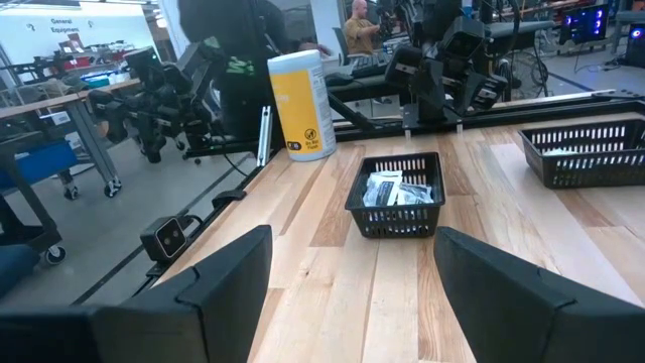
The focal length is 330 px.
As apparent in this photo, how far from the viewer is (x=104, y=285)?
1.84 meters

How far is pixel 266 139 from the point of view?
0.75 m

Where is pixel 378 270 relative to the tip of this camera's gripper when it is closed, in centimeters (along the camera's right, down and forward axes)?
(4.9, 7.7, 24.7)

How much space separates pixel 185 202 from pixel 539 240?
2.77m

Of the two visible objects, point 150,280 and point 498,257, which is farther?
point 150,280

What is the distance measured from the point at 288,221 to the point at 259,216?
0.06 m

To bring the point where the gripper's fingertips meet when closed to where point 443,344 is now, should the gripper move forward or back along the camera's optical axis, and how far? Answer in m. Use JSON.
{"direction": "forward", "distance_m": 0.162}

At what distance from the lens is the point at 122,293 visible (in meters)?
1.75

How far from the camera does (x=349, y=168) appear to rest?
0.62 meters

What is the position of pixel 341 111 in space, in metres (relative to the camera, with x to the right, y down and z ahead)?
(0.038, -0.163, 0.736)

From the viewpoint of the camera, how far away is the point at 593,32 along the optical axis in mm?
4109

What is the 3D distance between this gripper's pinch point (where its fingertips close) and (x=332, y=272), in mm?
271

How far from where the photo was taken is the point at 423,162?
0.48 metres

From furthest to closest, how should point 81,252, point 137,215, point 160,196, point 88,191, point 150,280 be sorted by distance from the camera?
1. point 88,191
2. point 160,196
3. point 137,215
4. point 81,252
5. point 150,280

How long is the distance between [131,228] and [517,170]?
268.2cm

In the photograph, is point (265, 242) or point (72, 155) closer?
point (265, 242)

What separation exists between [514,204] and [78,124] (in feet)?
11.78

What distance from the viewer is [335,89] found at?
3.606 feet

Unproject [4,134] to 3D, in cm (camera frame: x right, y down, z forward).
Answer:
(-274.1, -41.9, 275.6)

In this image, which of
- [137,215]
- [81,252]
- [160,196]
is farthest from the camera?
[160,196]

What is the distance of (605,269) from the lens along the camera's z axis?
11.73 inches

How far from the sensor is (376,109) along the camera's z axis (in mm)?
1117

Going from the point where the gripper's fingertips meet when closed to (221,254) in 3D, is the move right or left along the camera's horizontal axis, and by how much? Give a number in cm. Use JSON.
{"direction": "left", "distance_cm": 3.6}

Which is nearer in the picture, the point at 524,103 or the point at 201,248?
the point at 201,248

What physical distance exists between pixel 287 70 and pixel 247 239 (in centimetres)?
57.9

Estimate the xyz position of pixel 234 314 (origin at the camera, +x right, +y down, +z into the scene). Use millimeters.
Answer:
(-20, 30, 73)

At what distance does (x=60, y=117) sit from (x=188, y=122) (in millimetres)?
3261
